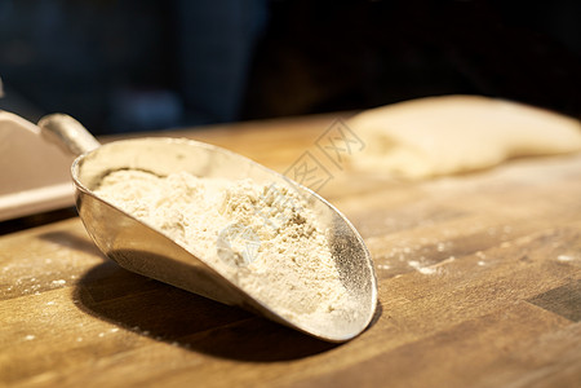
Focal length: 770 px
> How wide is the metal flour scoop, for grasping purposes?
Roughly 3.1 inches.
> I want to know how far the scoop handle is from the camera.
Roughly 19.6 inches.
